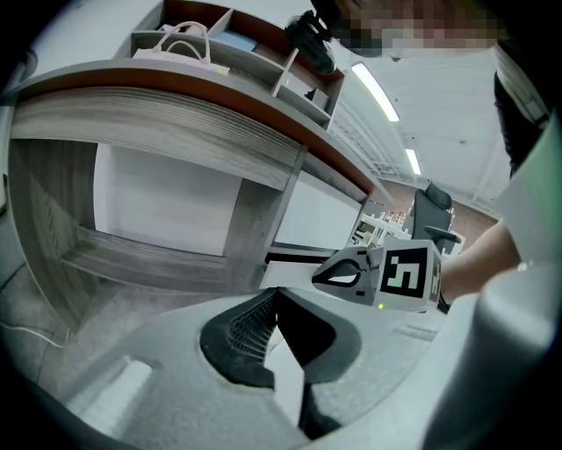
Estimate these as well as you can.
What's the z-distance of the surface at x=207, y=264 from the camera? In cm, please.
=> Around 43.6 cm.
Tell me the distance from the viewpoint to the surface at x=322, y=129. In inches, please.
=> It's roughly 5.2 in from the lens.
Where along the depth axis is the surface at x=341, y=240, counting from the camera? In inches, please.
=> The camera is 11.7 in from the surface at x=341, y=240.
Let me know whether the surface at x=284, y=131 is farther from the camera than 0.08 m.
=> yes
